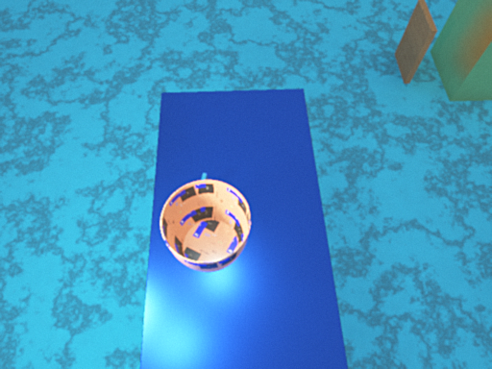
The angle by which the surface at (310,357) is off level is 0 degrees.
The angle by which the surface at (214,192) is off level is 84 degrees.
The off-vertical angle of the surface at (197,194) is 6 degrees.
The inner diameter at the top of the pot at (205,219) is 0.232 m.
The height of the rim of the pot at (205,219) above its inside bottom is 0.191 m.
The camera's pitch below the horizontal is 61 degrees.
